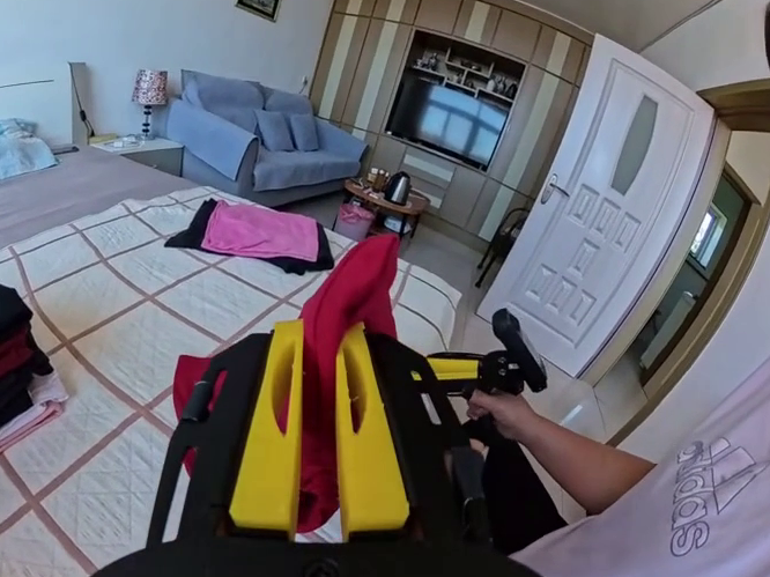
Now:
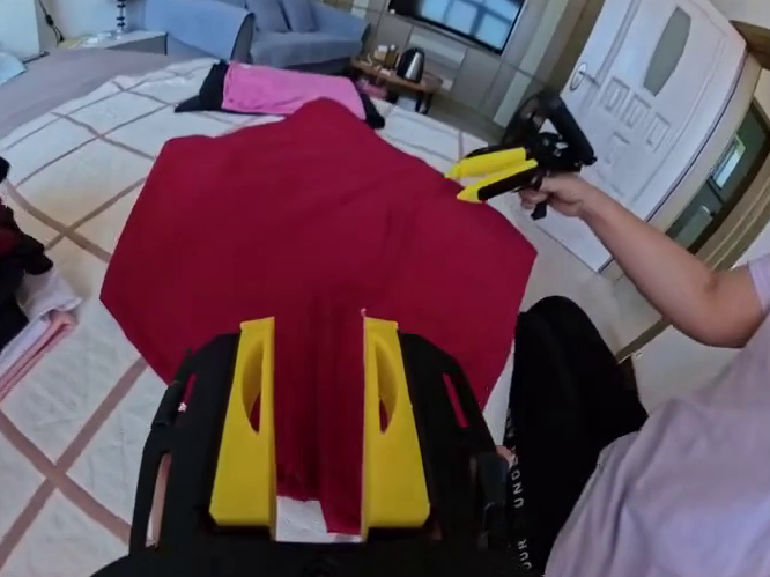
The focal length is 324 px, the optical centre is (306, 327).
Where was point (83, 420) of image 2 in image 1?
[57, 473]
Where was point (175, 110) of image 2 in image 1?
[165, 244]
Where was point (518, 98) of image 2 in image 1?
[502, 213]
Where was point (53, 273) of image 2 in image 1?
[53, 375]
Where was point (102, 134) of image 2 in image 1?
[105, 258]
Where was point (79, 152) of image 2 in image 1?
[84, 272]
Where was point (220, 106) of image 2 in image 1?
[200, 246]
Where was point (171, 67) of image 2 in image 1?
[174, 194]
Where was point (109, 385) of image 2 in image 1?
[77, 456]
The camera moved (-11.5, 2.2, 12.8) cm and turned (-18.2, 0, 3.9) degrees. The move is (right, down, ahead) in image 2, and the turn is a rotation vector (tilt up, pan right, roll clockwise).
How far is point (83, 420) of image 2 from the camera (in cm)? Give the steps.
Match in image 1: (57, 473)
Lens distortion: too large to triangulate
Depth ≈ 20.5 cm
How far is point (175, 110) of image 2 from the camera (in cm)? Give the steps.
Match in image 1: (165, 244)
Lens distortion: too large to triangulate
Depth ≈ 52.9 cm
